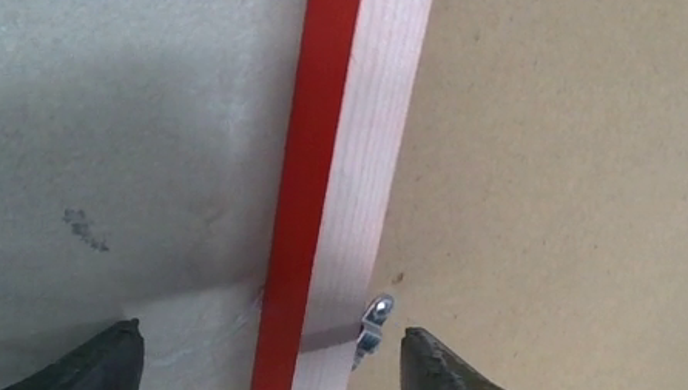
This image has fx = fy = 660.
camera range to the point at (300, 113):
14.0cm
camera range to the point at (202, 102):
13.2cm
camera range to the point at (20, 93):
11.5cm
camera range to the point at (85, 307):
13.7cm
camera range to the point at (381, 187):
14.5cm
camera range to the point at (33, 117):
11.7cm
